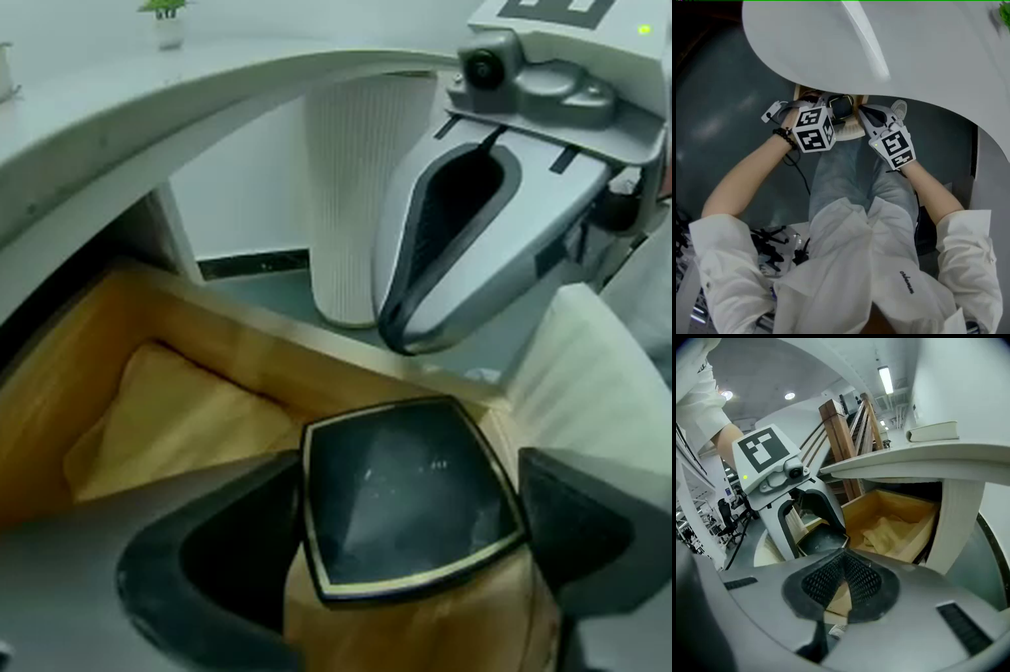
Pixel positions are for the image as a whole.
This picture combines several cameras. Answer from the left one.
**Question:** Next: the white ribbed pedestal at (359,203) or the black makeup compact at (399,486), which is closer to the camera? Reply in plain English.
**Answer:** The nearer one is the black makeup compact.

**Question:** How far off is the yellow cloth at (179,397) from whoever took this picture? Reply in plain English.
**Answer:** Maybe 25.1 cm.

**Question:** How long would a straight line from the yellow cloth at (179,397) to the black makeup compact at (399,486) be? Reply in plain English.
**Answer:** Roughly 21.6 cm in a straight line.

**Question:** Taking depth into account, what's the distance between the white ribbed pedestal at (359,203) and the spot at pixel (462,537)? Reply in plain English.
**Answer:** approx 67.3 cm

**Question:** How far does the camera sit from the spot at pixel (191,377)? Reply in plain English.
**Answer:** The depth is 26.1 cm.

